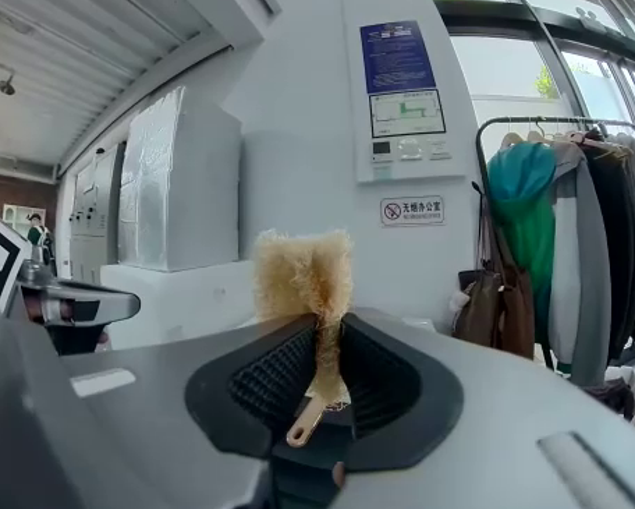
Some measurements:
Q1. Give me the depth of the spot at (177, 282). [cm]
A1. 59.9 cm

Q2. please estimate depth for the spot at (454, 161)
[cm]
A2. 63.8 cm

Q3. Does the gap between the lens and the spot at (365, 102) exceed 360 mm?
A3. Yes

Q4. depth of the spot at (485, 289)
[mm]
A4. 468 mm

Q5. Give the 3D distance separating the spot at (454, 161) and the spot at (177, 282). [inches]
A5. 40.9 in

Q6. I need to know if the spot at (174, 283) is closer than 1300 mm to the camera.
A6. Yes

